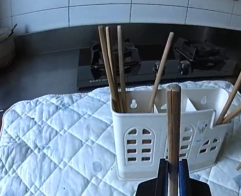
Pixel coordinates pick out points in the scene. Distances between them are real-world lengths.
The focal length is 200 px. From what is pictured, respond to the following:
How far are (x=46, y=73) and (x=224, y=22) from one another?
3.535 feet

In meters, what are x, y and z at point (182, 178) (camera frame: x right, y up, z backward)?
(0.032, -0.043, -0.097)

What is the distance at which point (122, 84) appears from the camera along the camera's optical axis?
299mm

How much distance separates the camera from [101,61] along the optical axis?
32.02 inches

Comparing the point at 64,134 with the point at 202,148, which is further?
the point at 64,134

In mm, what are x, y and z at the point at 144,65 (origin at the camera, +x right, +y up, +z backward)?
(95, 136, -825)

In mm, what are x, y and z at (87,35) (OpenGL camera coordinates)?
(-185, 325, -1023)

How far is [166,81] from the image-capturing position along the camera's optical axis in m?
0.709

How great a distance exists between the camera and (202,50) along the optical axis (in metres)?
0.870

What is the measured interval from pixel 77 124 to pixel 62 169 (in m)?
0.133

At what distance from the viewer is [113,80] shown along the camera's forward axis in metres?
0.290

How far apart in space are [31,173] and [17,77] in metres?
0.556

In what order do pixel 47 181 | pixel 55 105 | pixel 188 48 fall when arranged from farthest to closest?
pixel 188 48
pixel 55 105
pixel 47 181

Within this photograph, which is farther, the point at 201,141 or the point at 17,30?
the point at 17,30

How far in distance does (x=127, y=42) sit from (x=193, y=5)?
1.608ft

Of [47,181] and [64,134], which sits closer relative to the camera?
[47,181]

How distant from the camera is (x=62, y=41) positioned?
100.8 cm

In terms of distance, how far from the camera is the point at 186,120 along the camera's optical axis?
10.46 inches

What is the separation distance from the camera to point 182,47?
36.80 inches

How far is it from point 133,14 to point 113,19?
110 mm

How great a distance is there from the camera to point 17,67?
867mm

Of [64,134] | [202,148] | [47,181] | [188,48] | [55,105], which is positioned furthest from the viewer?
[188,48]

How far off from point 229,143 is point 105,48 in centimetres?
33.6
